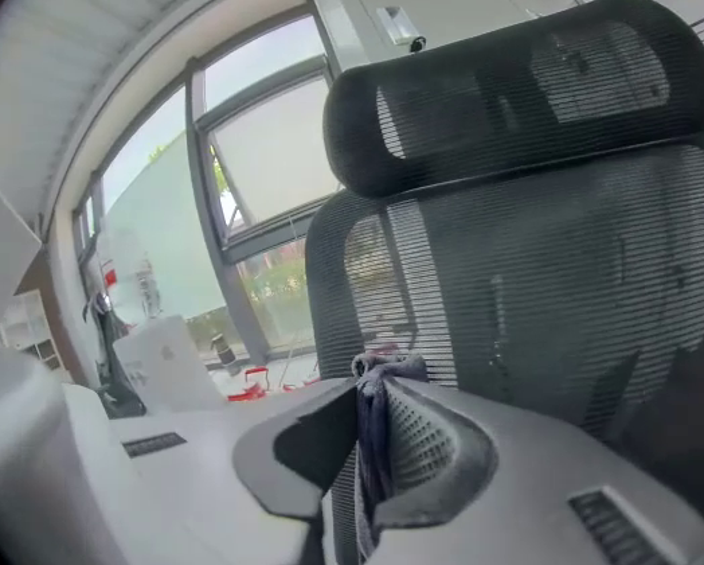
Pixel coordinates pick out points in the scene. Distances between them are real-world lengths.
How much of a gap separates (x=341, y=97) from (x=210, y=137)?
145.8cm

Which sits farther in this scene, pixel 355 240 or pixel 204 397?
pixel 204 397

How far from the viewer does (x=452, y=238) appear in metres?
0.16

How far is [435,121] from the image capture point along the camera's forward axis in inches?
5.07

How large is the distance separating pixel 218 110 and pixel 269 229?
861 mm

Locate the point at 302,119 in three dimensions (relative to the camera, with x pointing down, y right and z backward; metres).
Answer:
(-0.921, -0.296, -0.964)

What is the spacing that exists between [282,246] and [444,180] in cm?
105.7

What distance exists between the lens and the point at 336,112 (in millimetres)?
143

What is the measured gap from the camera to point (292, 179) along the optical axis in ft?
3.52

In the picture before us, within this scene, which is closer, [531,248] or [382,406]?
[382,406]

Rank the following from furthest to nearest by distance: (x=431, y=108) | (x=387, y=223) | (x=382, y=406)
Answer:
(x=387, y=223)
(x=431, y=108)
(x=382, y=406)

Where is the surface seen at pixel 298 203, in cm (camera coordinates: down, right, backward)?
(-44.8, -30.9, -111.5)

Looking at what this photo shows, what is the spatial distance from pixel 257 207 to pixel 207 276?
1.843ft

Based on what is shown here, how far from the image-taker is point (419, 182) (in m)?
0.16

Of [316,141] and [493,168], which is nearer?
[493,168]

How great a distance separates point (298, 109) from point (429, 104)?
48.59 inches

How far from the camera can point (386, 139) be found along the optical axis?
146mm

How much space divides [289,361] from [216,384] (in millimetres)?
512

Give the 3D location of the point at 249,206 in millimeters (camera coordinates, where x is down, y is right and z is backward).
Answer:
(-458, -634, -1148)

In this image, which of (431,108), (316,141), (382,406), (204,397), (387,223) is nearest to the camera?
(382,406)

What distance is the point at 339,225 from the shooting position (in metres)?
0.22

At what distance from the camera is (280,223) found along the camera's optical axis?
98.6 centimetres

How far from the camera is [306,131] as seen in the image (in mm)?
985
